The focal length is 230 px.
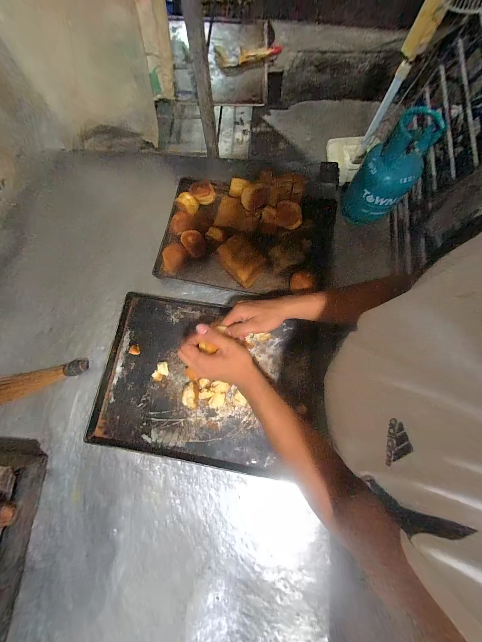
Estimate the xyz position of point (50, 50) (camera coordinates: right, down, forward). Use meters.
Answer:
(-0.387, -0.550, 0.476)

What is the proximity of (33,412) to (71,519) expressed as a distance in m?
0.24

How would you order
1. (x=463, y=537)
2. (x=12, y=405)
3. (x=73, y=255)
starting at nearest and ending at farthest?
(x=463, y=537) < (x=12, y=405) < (x=73, y=255)

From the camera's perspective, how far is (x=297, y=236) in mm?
547

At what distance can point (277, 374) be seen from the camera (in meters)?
0.54

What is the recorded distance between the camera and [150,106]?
1.878 feet

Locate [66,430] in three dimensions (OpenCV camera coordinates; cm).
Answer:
(-39.1, 24.4, 52.5)

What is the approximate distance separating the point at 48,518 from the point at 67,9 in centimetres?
95.8

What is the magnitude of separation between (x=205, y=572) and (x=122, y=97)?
1057 mm

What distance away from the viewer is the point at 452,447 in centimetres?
15.2

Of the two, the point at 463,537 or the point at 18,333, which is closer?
the point at 463,537

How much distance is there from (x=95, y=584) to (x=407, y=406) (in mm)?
696

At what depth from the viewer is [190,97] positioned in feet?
1.88

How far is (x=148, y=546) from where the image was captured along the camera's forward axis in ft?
1.58

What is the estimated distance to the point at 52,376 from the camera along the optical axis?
1.769ft

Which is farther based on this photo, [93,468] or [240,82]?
[240,82]

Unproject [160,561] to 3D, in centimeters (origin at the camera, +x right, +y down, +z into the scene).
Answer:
(-16.4, 48.8, 47.5)

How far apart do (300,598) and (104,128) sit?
46.80 inches

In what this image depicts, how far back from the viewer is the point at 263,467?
491 mm

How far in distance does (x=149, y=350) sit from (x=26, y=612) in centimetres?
55.2

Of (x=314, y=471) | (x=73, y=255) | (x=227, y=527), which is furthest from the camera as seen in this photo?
(x=73, y=255)

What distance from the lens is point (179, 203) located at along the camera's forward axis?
570 millimetres

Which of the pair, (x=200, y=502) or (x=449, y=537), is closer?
(x=449, y=537)
